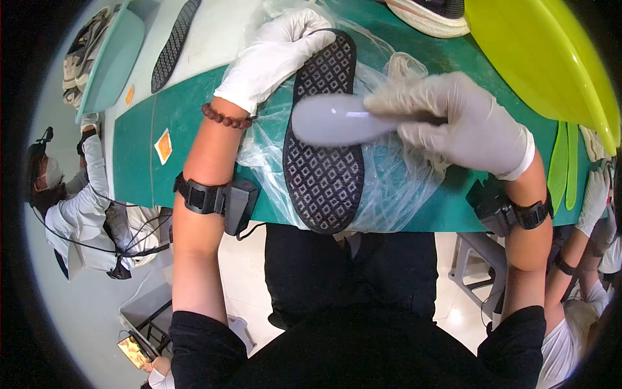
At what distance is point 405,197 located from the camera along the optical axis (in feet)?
0.71

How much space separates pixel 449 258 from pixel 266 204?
1116 millimetres

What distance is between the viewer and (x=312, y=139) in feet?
0.63

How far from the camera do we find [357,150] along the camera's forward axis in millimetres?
211

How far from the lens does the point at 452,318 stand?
985mm

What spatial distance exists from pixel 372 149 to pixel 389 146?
20 mm

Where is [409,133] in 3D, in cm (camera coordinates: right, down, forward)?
(7.4, -5.3, 16.1)

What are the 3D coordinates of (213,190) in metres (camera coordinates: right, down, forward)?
(-0.131, -0.002, 0.203)

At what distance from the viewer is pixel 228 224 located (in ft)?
0.71

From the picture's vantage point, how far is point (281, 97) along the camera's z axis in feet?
0.71

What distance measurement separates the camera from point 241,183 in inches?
8.23

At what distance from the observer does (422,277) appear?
360 millimetres

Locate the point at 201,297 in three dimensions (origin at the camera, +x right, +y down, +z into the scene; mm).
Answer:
(-152, 127, 179)

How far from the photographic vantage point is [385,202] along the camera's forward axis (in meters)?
0.22

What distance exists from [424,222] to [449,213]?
0.04m

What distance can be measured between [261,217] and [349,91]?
0.19m
